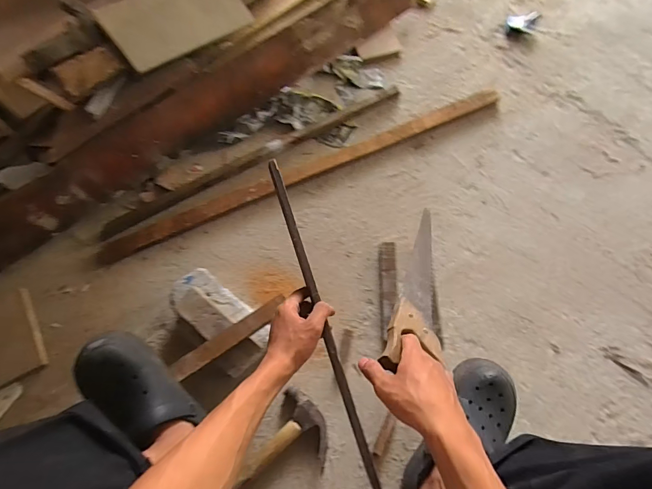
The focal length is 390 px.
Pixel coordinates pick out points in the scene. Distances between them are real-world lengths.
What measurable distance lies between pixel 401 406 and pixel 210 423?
19.4cm

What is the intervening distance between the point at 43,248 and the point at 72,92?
341 millimetres

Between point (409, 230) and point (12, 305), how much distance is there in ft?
2.80

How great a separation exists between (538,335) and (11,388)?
3.346 feet

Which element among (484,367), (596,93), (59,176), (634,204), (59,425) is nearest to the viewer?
(59,425)

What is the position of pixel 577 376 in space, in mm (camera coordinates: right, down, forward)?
(464, 246, 749)

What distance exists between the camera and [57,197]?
0.81 meters

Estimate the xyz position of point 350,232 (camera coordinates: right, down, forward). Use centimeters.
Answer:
(5.2, -2.7, 85.2)

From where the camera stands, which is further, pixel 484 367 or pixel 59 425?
pixel 484 367

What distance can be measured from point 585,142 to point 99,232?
1.14m

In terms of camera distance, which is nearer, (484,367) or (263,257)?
(484,367)

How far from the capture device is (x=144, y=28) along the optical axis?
0.85 metres

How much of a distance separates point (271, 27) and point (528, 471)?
1.06 metres

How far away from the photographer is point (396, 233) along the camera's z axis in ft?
2.80

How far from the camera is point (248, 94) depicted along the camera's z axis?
93.8cm

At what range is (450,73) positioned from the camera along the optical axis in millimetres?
1020

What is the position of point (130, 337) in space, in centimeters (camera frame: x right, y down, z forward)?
(-30.1, 14.2, 57.3)

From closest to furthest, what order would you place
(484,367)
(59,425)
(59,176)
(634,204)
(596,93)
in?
(59,425) < (484,367) < (59,176) < (634,204) < (596,93)

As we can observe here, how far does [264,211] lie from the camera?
2.855 feet

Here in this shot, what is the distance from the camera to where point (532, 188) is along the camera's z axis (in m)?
0.90

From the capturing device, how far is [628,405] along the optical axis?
72.6cm

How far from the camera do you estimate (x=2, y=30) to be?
3.434 feet

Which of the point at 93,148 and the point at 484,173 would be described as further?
the point at 484,173
